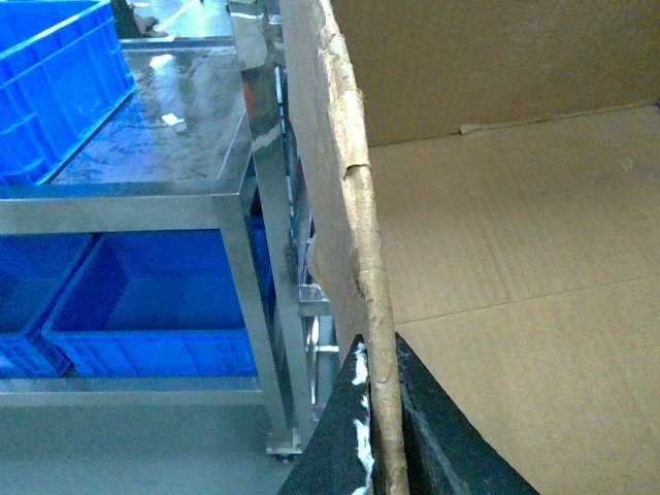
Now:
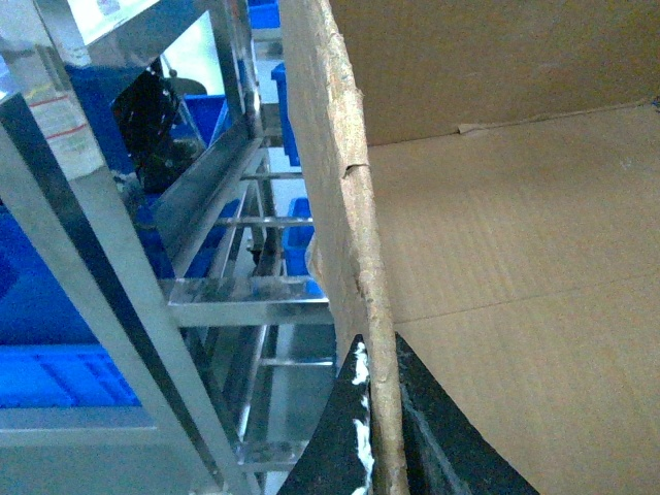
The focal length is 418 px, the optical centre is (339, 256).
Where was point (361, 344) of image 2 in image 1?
on the gripper
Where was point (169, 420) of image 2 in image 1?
[271, 383]
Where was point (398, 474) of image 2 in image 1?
on the gripper
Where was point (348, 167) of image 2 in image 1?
moved
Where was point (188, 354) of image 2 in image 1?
[302, 333]
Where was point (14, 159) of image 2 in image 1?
[240, 218]
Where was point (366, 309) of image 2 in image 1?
moved
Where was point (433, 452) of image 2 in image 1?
on the gripper
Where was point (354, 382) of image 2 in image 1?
on the gripper
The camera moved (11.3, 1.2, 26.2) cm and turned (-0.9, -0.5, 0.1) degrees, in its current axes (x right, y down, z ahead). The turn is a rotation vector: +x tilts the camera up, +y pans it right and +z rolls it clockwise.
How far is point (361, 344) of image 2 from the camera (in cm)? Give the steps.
In image 1: it moves with the camera, so can't triangulate
Depth by eye: about 8.7 cm
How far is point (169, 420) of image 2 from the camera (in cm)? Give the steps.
In image 1: (271, 383)
Lens distortion: small
Without the rotation = (271, 383) rotated by (0.9, 0.5, -0.1) degrees = (275, 376)
Shift in x = 275 - 169 = 106 px
Pixels from centre = 275 - 339 = -64 px
Depth = (focal length * move right - pixels from centre * move ahead) / shift = (418 * 11.3 - (-64) * 26.2) / 106 = (4723.4 - (-1676.8)) / 106 = 6400.2 / 106 = 60.4 cm
